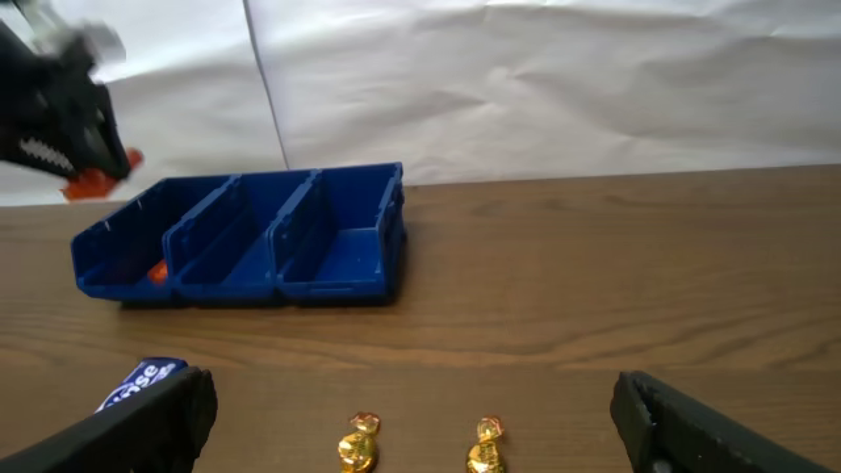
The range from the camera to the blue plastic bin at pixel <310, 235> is 44.1 centimetres.
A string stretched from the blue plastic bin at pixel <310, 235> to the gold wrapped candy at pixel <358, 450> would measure 23.6 centimetres.
